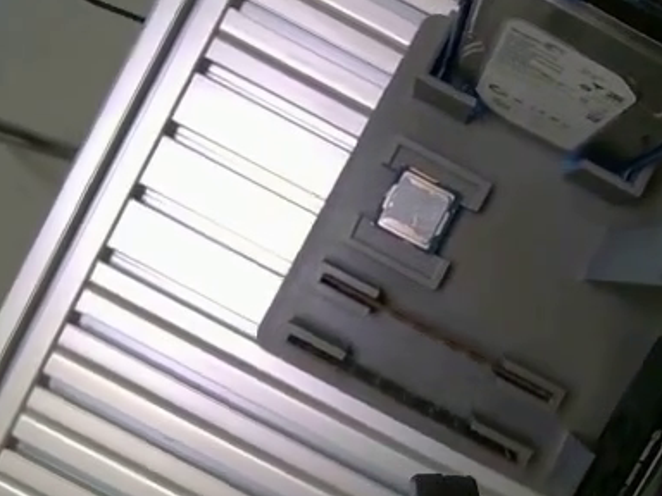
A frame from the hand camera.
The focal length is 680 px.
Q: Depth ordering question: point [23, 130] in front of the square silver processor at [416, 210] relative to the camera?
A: No
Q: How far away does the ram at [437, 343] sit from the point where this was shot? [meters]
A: That's 0.363 meters.
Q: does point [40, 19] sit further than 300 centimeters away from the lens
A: No
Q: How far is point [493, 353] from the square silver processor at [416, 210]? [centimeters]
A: The distance is about 8.8 centimeters.
